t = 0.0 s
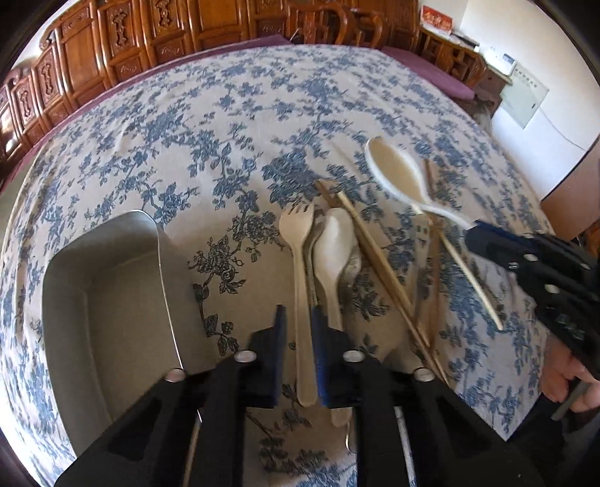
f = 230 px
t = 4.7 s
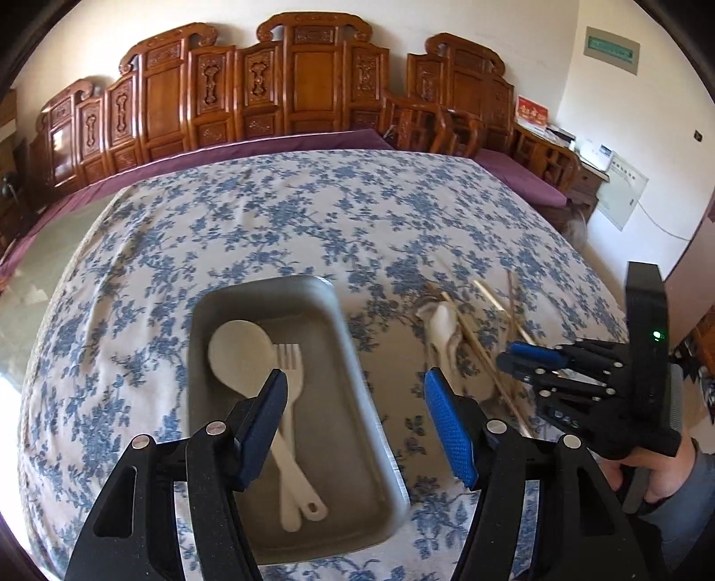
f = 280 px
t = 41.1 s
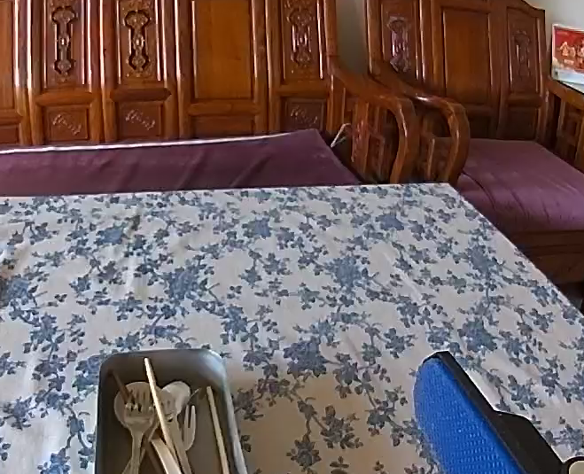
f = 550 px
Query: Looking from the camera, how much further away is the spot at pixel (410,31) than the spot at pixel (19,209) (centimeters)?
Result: 77.6
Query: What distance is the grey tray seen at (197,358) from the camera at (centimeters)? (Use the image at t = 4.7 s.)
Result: 18.5
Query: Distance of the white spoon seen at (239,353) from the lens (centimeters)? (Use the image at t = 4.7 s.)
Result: 21.1
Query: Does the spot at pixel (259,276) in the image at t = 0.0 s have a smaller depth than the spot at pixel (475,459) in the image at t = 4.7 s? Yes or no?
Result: no
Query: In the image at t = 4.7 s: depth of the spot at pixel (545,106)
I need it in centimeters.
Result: 118.5
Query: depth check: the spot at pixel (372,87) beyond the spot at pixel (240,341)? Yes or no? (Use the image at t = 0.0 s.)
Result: yes
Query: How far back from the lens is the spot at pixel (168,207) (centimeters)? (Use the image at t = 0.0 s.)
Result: 18.1
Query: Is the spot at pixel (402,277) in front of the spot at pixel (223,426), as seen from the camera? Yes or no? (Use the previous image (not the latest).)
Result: no
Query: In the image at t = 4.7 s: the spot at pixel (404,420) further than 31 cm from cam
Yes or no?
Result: no
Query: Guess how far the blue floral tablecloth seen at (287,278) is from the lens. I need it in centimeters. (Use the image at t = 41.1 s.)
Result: 76.4
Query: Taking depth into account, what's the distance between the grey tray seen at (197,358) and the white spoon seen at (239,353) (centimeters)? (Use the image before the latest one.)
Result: 3.8
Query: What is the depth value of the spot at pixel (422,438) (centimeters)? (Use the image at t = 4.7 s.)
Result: 20.3
